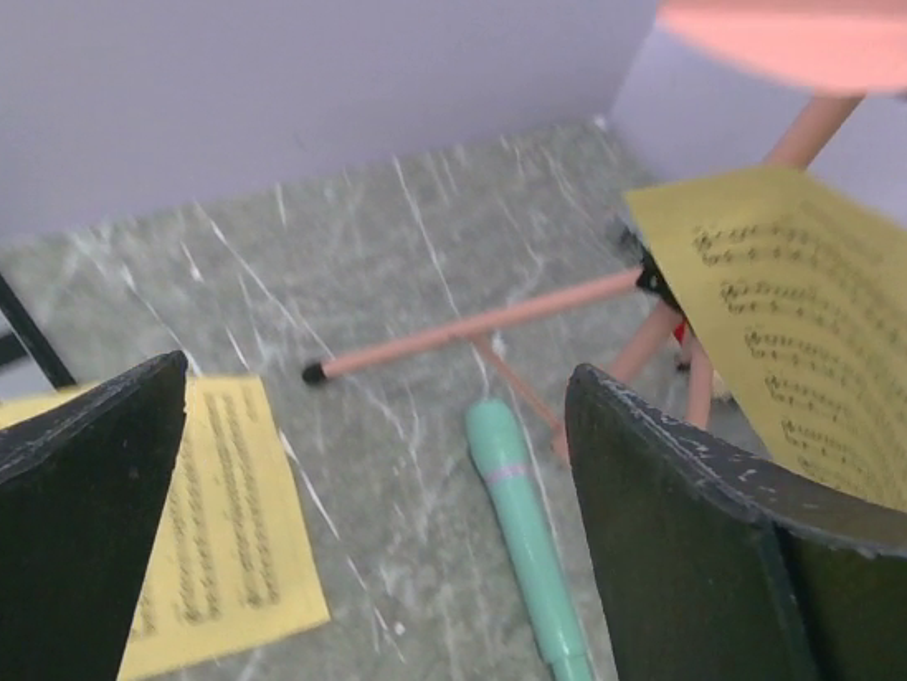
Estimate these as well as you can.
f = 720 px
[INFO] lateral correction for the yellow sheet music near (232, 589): left
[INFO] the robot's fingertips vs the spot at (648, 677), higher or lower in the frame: higher
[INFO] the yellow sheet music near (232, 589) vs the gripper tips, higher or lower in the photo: lower
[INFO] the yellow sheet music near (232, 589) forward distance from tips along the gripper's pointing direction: 6.7 cm
